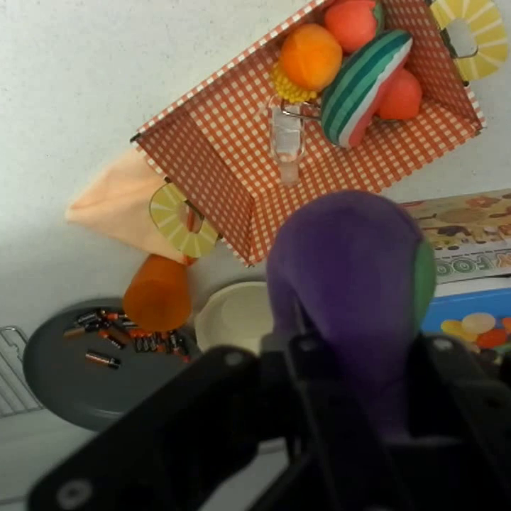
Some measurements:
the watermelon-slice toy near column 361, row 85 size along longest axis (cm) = 11.3
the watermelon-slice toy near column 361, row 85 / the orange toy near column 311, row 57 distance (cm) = 5.1
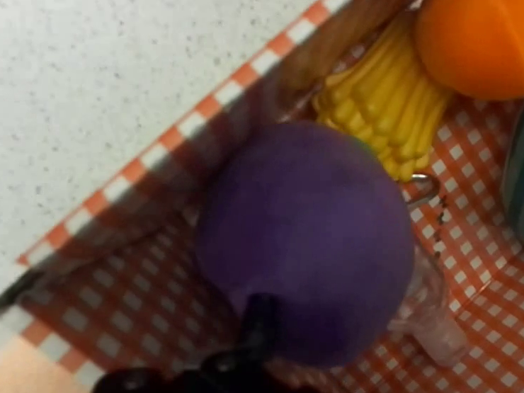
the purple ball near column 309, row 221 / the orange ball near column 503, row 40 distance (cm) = 8.7
